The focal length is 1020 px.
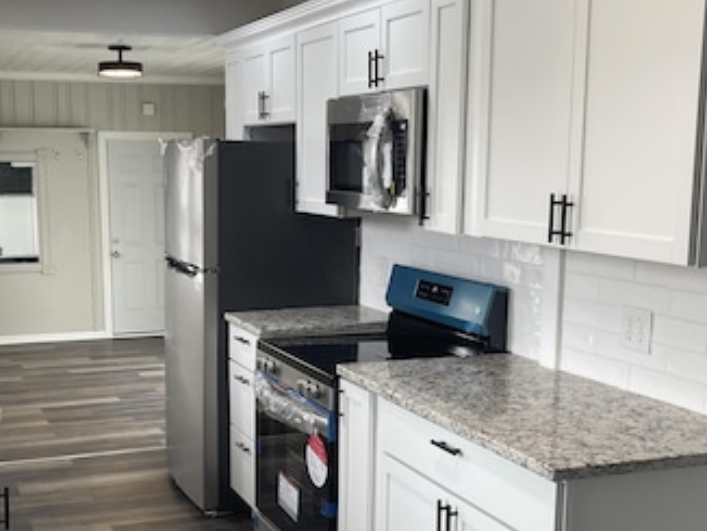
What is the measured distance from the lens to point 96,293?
30.7ft

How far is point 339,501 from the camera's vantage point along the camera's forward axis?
3356 mm

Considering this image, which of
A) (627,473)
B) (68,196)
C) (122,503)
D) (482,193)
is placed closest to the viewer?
(627,473)

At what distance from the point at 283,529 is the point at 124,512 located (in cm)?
111

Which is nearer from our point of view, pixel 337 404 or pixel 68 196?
pixel 337 404

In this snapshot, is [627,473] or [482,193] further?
[482,193]

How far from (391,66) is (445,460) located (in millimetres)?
1544

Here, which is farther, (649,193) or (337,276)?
(337,276)

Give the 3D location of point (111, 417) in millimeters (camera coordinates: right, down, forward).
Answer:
(-1527, 958, 6350)

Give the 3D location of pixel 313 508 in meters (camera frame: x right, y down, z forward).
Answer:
(-0.14, 0.84, 3.50)

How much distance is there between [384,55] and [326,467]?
147 cm

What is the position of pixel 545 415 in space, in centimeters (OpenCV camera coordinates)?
(50, 39, 269)

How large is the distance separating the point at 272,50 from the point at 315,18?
1.74 ft

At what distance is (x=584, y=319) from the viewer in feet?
10.4

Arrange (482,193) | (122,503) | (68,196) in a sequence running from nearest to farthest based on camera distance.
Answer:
1. (482,193)
2. (122,503)
3. (68,196)

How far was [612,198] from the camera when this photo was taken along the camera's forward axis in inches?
103

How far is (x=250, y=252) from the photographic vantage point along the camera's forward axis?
4474mm

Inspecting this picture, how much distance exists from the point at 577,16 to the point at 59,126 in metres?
7.24

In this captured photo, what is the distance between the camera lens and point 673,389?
2811mm

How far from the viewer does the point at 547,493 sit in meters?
2.28

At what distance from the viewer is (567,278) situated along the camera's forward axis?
3258 mm

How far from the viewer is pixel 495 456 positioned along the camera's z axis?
247 centimetres

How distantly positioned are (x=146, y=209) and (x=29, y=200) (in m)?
1.05
